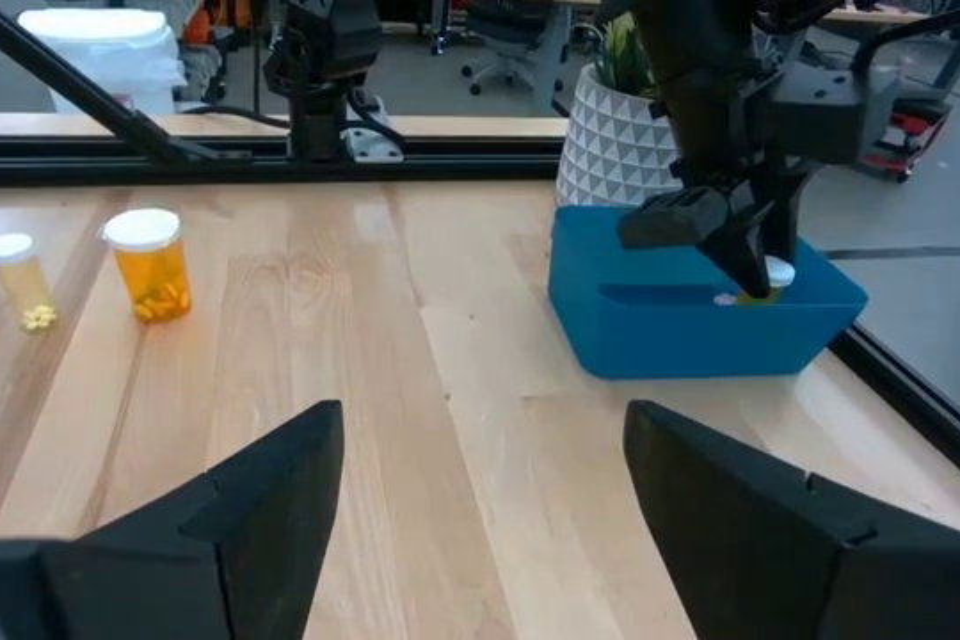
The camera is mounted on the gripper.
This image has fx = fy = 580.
Seen in this image, does the gripper lie left or right of the small pale bottle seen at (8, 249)?
=> Right.
Are my jaws positioned on the right of the white cap seen at (143, 230)?
=> Yes.
